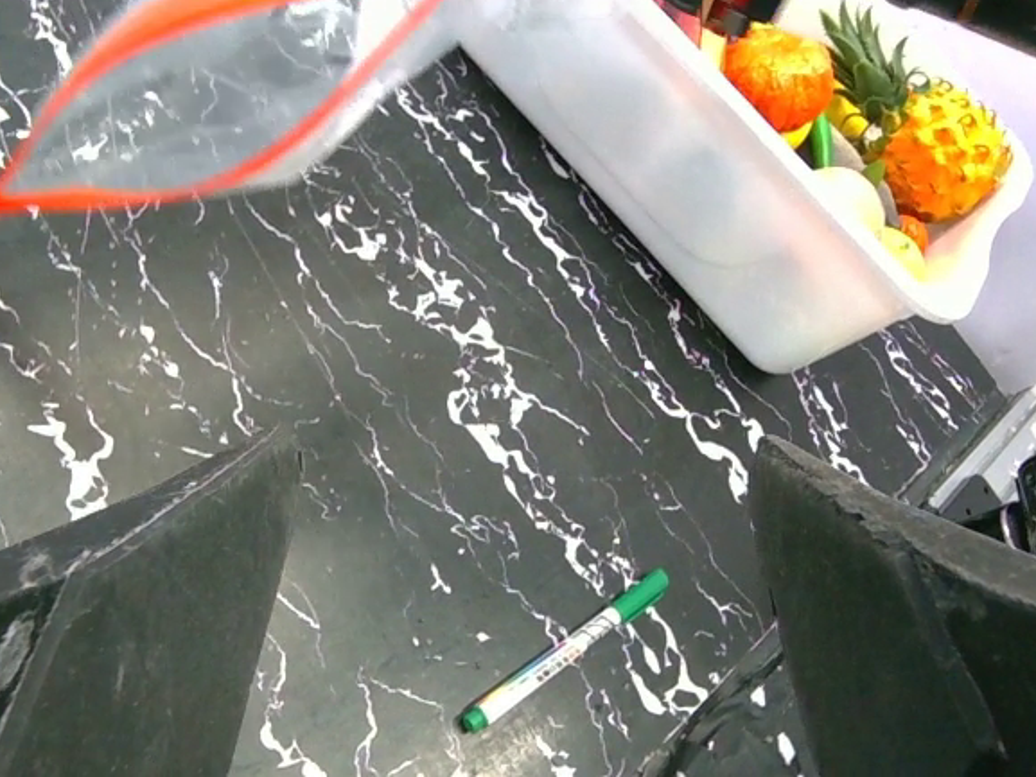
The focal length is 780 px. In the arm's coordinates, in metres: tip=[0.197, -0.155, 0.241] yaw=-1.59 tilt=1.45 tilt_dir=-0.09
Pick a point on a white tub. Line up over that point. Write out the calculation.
White tub: pixel (789, 275)
Where the gripper would land: (247, 658)
Offset right in the image: about 0.270 m
Offset up in the image: about 0.241 m
Image right, in the arm's axes = (cos(yaw), sin(yaw)) = (cos(-1.59), sin(-1.59)) = (-0.019, -1.000)
Image up, in the arm's axes = (-sin(yaw), cos(yaw)) = (1.000, -0.019)
Move = offset right * image right + offset up * image up = 0.270 * (-0.019, -1.000) + 0.241 * (1.000, -0.019) = (0.236, -0.275) m
Goal = tip + move = (0.197, -0.155) + (0.236, -0.275) = (0.433, -0.430) m
Distance to move = sqrt(0.236^2 + (-0.275)^2) = 0.362 m
Lined up to begin with (within 0.02 m)? 0.362 >= 0.02, so no
